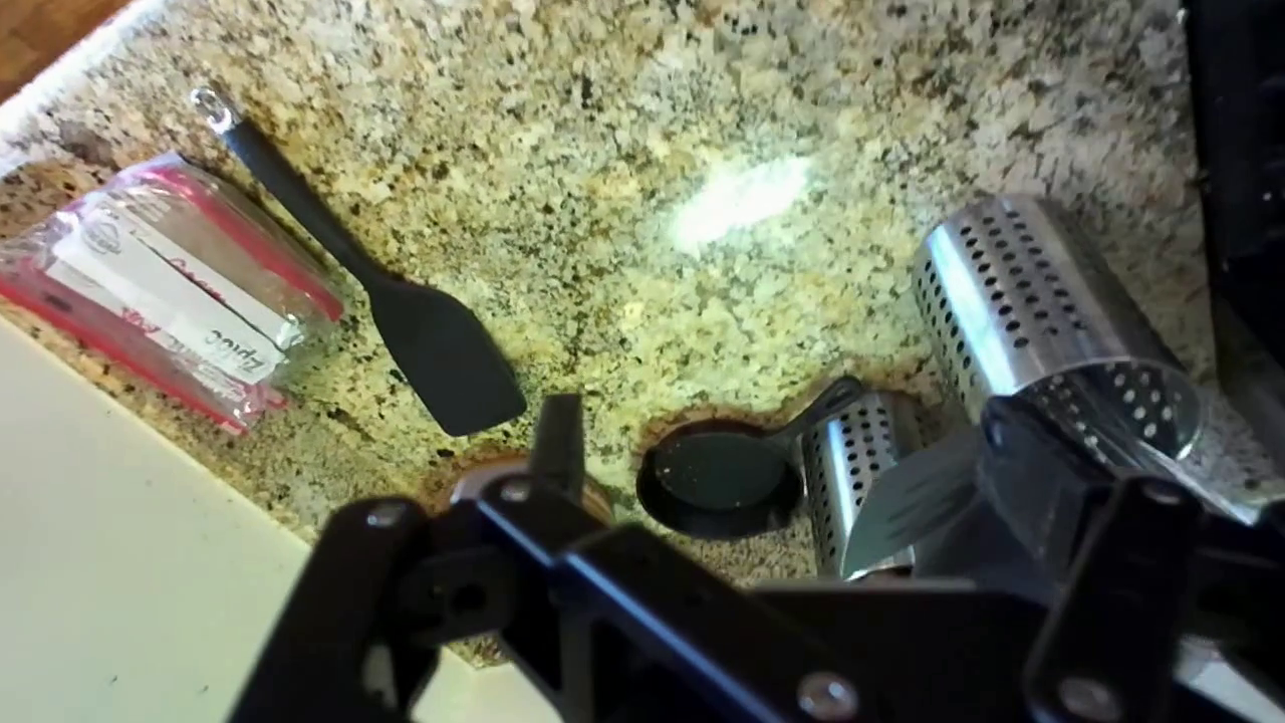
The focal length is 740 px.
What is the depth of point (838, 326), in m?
0.607
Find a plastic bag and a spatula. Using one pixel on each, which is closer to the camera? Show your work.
Plastic bag: pixel (171, 290), depth ≈ 53.2 cm
Spatula: pixel (441, 351), depth ≈ 63.9 cm
Depths: 53.2 < 63.9
Answer: plastic bag
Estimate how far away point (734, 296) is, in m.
0.592
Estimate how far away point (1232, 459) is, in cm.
40.6
